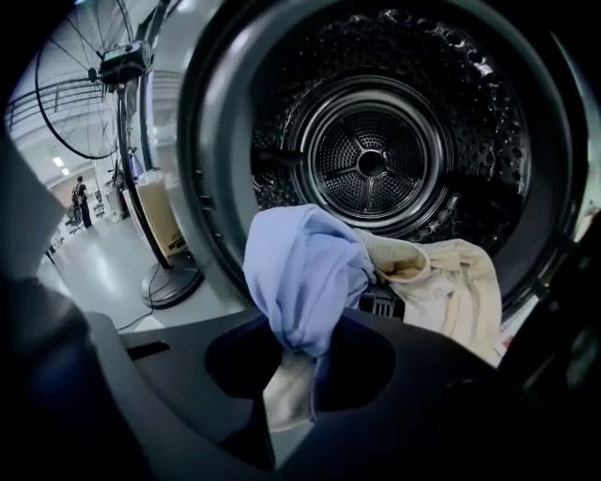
is the surface at (420, 308) closer than 3 in to the camera
Answer:
No.
distance from camera to the surface at (241, 234)?
Answer:
The surface at (241, 234) is at a depth of 5.9 in.
How far off is the surface at (341, 206) from whoever took this picture?
Answer:
The depth of the surface at (341, 206) is 22.3 in.
What's the z-distance of the surface at (226, 216) from the camera?
Answer:
The camera sees the surface at (226, 216) at a depth of 5.4 in.
Where along the depth axis is the surface at (313, 178), counting from the camera?
Answer:
Looking through the camera, the surface at (313, 178) is about 20.9 in away.
Find the depth of the surface at (306, 128).
Answer:
In this image, the depth of the surface at (306, 128) is roughly 16.8 in.
